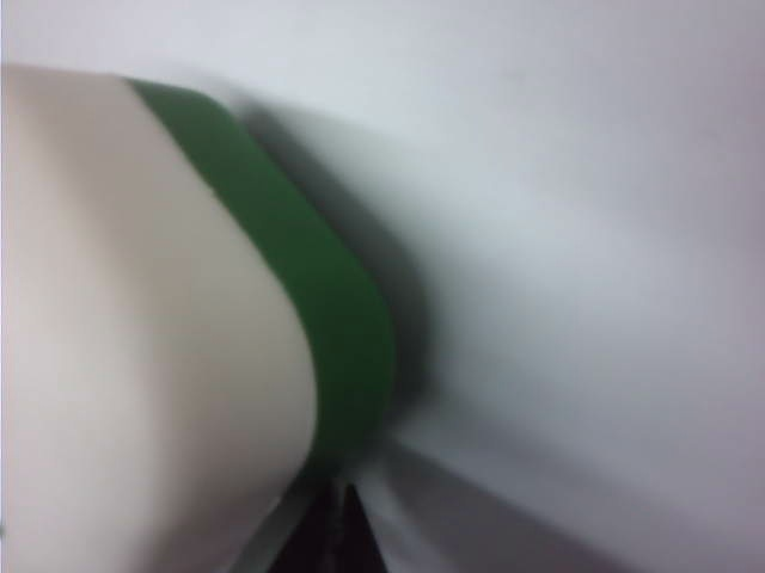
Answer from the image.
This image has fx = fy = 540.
**Question:** What about the mahjong near (155, 310), within 0.02 m of the jaw tips? Write 1 for yes and 0 for no.
**Answer:** 0

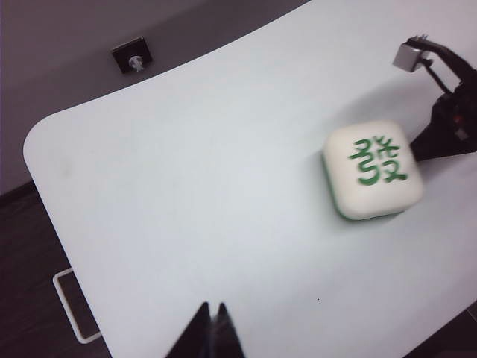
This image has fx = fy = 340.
**Question:** What about the mahjong near (373, 170), within 0.69 m of the jaw tips? Write 1 for yes and 0 for no.
**Answer:** 1

